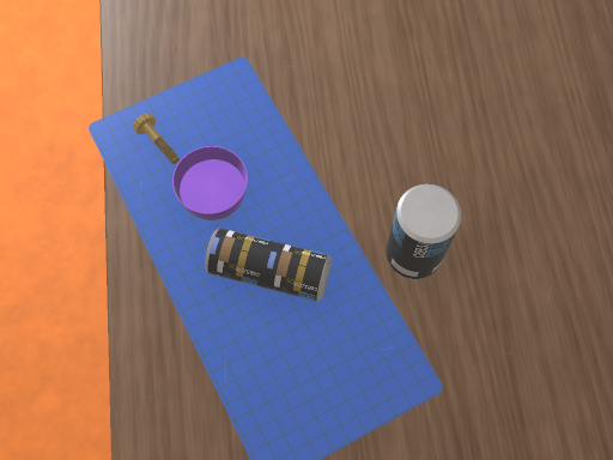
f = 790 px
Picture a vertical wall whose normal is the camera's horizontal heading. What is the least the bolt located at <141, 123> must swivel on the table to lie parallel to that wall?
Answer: 51 degrees
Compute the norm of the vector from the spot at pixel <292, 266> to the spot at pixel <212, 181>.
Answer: 0.165 m
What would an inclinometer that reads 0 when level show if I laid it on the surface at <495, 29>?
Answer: 0 degrees
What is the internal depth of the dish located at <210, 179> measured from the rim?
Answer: 0.025 m
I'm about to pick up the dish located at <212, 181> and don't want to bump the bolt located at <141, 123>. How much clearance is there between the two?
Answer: 0.011 m
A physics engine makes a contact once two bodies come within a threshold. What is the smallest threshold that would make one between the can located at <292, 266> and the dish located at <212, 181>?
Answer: 0.020 m
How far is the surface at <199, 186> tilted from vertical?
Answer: 90 degrees
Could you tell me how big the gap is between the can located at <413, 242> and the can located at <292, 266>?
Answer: 0.066 m
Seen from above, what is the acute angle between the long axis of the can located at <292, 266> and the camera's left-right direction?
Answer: 15 degrees
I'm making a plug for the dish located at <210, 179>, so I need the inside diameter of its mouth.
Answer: 0.085 m
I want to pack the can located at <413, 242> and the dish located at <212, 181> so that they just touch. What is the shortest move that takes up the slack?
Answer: 0.173 m
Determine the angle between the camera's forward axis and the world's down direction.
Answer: 22 degrees
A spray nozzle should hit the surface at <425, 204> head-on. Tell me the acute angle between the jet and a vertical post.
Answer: 0 degrees
